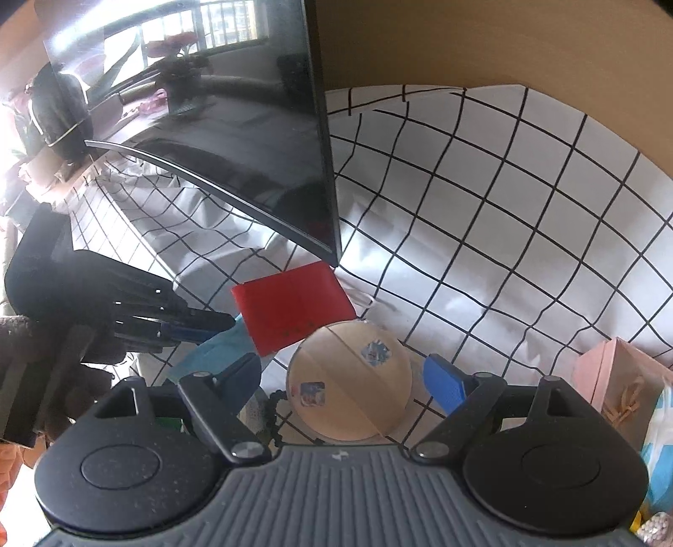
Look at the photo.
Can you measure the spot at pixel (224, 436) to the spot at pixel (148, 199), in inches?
17.1 in.
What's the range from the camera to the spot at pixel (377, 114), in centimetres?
26.0 cm.
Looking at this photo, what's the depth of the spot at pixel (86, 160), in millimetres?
556 mm.
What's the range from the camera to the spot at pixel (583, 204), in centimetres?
18.5 cm.
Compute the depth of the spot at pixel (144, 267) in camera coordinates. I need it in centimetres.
30.7 cm.
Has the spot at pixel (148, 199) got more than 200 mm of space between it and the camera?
Yes.
